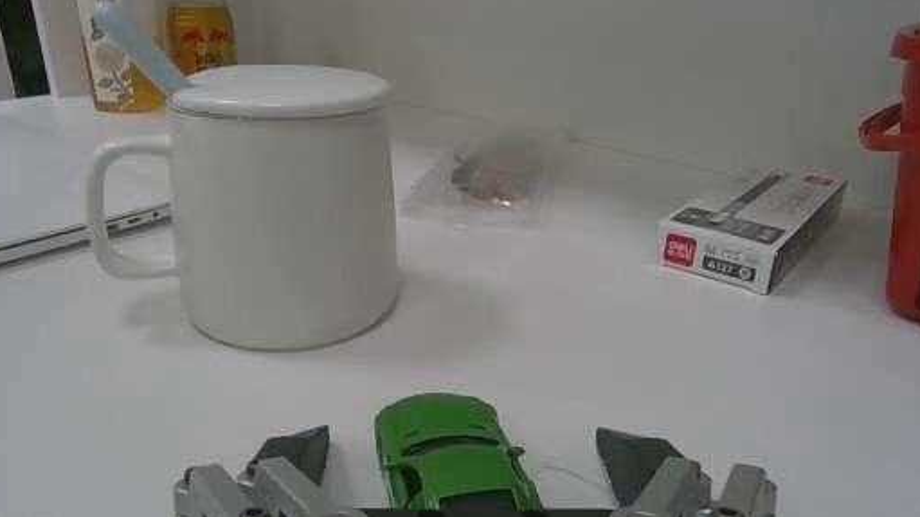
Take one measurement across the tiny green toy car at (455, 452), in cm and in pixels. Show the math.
Actual size ≈ 4.2 cm
Opposite edges: (377, 452), (523, 452)
Size in pixels = 523 − 377 = 146 px
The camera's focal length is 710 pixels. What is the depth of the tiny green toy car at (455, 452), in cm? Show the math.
Depth = focal length × actual size / size in pixels = 710 × 4.2 / 146 = 20.4 cm
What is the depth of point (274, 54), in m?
0.837
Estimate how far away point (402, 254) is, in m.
0.365
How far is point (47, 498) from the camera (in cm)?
20.2
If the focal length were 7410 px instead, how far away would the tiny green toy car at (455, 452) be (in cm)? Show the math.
Depth = focal length × actual size / size in pixels = 7410 × 4.2 / 146 = 213.2 cm
